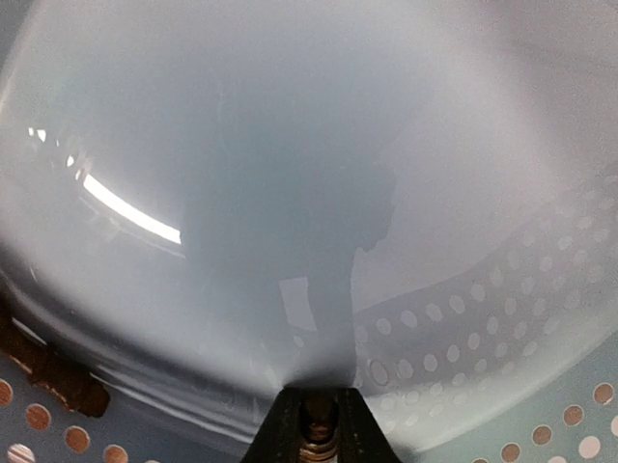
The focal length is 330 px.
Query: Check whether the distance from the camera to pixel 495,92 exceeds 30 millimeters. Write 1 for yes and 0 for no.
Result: 1
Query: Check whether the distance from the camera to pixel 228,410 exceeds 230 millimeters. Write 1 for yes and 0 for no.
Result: 0
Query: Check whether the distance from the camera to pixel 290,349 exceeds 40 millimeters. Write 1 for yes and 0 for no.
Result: 1
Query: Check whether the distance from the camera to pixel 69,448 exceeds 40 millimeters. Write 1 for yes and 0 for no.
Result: 1
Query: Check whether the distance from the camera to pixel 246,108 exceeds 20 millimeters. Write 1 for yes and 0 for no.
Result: 1
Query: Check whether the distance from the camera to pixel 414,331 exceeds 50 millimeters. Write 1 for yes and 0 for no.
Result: 1
